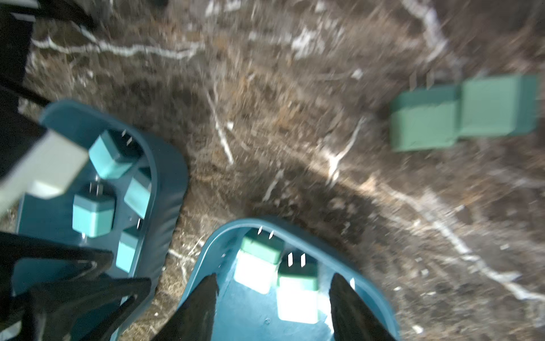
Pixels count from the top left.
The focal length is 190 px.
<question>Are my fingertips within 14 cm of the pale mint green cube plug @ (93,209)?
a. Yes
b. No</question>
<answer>b</answer>
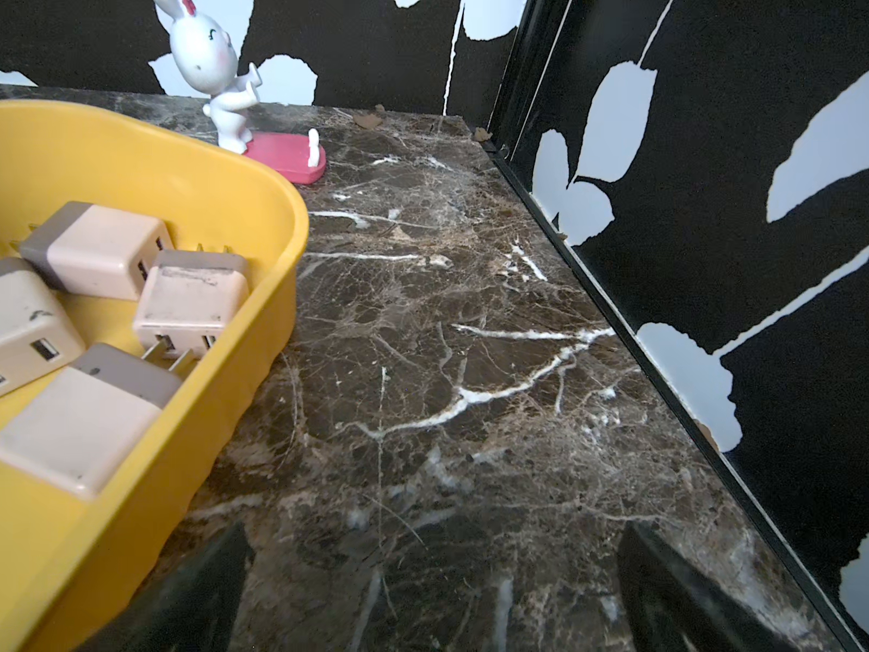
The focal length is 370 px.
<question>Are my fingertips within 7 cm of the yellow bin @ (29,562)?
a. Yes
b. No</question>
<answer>b</answer>
